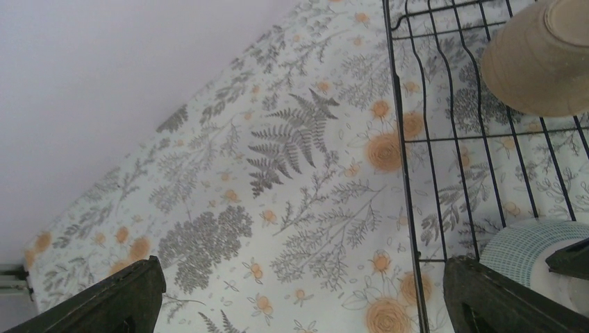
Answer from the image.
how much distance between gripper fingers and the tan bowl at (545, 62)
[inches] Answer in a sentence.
The separation between the fingertips and the tan bowl at (545, 62) measures 11.3 inches.
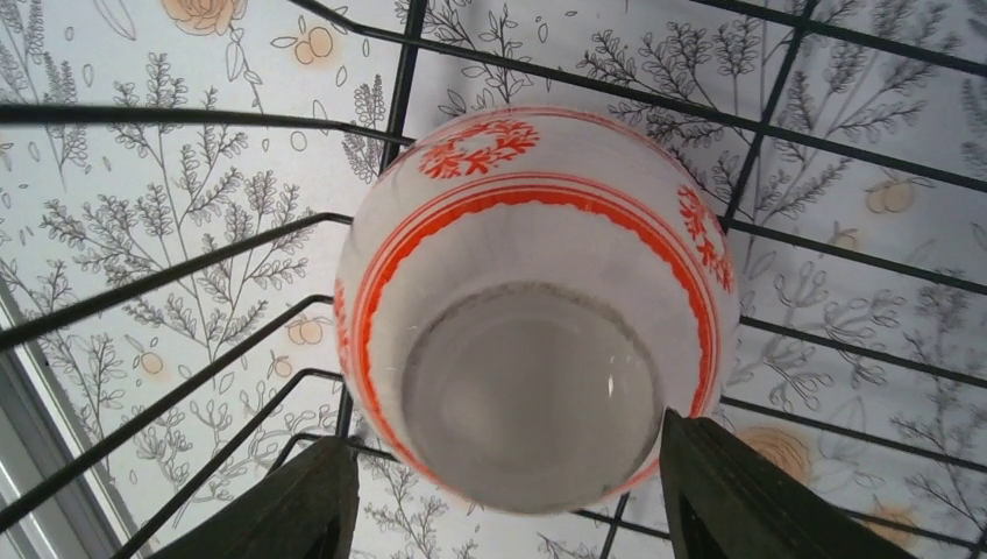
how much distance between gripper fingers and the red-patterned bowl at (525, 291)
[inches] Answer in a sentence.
The separation between the fingertips and the red-patterned bowl at (525, 291) measures 1.3 inches.
